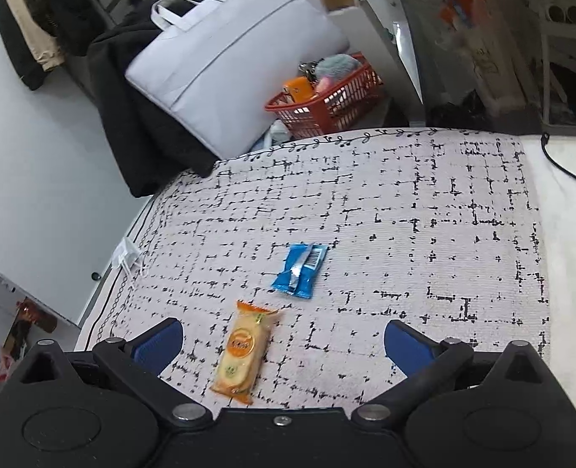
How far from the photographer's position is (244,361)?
285mm

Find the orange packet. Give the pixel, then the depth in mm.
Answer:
(244, 349), 293 mm

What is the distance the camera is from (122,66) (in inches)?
18.57

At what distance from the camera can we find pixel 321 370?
264mm

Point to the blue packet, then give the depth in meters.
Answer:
[301, 269], 0.330 meters

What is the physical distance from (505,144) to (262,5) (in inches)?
20.31

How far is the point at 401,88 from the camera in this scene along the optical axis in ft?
1.61

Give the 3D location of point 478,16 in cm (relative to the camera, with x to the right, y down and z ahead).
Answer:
(37.1, -42.7, 41.9)

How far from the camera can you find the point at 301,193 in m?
0.43

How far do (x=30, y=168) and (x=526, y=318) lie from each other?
165.7 centimetres

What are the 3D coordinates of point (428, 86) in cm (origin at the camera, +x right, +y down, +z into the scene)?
(36.3, -38.3, 69.4)

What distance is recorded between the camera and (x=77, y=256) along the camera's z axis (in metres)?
1.28

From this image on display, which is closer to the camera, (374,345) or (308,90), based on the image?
(374,345)

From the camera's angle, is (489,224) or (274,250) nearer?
(489,224)

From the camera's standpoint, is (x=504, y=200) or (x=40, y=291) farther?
(x=40, y=291)

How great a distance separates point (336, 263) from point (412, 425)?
28.4 centimetres

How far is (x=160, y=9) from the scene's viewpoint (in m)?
0.51

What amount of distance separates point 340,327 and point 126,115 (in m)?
0.53

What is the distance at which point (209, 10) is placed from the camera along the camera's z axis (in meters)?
0.49
